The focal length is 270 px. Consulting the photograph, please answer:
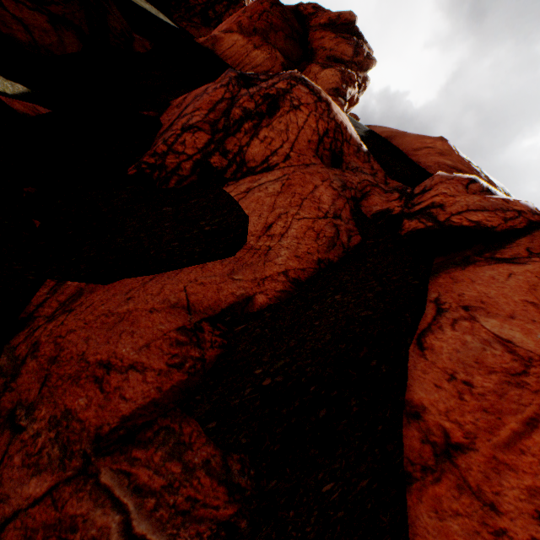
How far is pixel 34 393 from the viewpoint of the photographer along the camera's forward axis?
342 cm

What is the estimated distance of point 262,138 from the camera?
6.31 m

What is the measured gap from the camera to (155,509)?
2.83 meters

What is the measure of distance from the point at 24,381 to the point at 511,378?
237 inches

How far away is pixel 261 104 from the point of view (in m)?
6.45

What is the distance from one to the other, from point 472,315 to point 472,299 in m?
0.33

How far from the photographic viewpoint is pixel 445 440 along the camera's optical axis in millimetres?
3162

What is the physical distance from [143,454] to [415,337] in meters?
3.86

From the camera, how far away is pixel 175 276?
14.6 feet

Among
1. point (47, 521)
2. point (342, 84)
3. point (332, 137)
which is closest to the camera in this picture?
point (47, 521)

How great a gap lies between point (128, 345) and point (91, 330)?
0.66 metres

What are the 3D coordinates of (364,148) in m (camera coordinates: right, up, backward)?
(2.40, 3.05, -6.81)

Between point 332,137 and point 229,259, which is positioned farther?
point 332,137

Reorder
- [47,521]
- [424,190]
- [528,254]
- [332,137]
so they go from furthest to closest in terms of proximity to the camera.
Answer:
[332,137] → [424,190] → [528,254] → [47,521]

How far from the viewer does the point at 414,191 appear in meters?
5.84

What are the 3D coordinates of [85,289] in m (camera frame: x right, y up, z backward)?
(-3.00, -0.32, -4.40)

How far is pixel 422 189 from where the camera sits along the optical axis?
571 centimetres

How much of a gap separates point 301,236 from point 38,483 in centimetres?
460

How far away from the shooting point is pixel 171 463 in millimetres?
3064

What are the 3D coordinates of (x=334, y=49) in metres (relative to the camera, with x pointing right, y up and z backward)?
(4.32, 14.76, -18.06)

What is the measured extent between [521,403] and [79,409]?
502cm

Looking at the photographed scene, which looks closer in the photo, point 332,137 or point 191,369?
point 191,369

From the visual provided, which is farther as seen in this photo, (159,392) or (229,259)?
(229,259)
